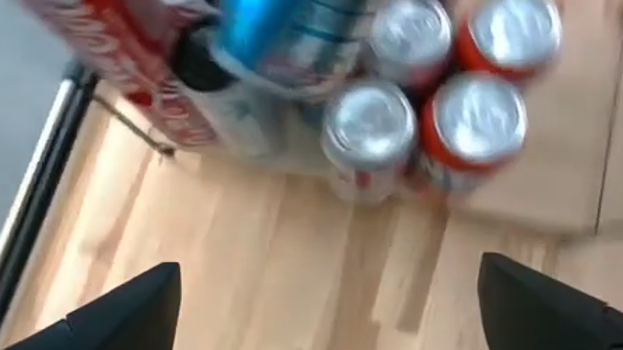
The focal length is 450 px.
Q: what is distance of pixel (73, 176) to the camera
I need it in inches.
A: Close to 18.9 in.
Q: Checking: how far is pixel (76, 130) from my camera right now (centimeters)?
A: Depth: 49.0 cm.
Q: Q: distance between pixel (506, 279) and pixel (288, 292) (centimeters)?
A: The distance is about 35.7 cm.
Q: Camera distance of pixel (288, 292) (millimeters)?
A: I'd estimate 430 mm.
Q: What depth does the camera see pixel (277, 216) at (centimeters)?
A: Maybe 45.1 cm.
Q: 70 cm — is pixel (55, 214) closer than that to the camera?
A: Yes.
